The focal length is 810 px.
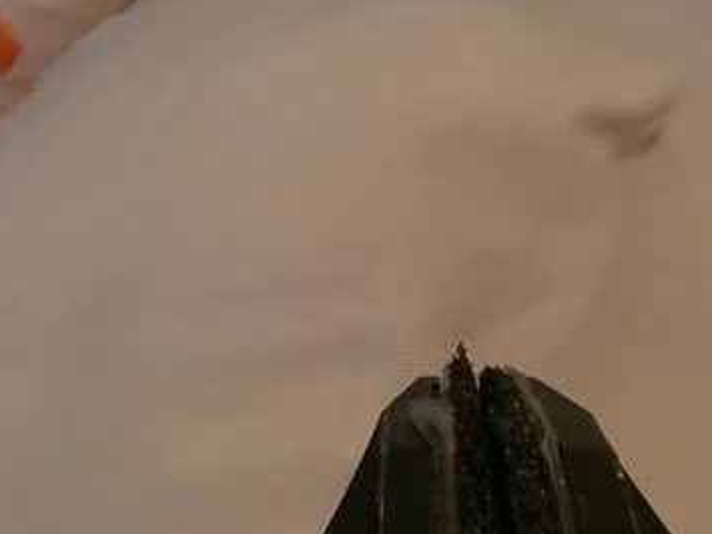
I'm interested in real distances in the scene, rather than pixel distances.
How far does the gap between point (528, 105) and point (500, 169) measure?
4.1cm

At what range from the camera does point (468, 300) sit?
0.306 m

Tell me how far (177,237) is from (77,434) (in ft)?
0.271

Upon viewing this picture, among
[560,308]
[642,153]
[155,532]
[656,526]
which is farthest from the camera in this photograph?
[642,153]

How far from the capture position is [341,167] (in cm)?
32.4

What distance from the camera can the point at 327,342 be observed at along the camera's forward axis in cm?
27.4

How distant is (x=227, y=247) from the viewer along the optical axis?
0.300m

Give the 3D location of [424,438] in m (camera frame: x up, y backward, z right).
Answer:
(-0.018, -0.085, 0.007)

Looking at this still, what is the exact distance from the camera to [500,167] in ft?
1.123

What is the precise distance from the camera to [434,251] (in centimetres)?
30.5

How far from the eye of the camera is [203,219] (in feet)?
1.020

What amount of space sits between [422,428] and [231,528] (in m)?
0.166

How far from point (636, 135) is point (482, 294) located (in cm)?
16.1

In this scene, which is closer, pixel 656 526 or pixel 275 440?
pixel 656 526

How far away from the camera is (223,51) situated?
1.270ft

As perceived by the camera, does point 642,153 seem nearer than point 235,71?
No

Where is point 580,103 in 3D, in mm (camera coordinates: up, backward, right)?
(75, -374, 104)

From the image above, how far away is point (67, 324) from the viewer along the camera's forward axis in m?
0.286

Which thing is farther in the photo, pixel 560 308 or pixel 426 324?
pixel 560 308

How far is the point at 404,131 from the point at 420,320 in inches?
3.56

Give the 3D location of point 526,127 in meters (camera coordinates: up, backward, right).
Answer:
(0.061, -0.356, 0.075)

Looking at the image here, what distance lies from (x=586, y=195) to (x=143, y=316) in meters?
0.202

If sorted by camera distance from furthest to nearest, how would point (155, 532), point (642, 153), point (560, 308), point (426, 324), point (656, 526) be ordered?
1. point (642, 153)
2. point (560, 308)
3. point (426, 324)
4. point (155, 532)
5. point (656, 526)
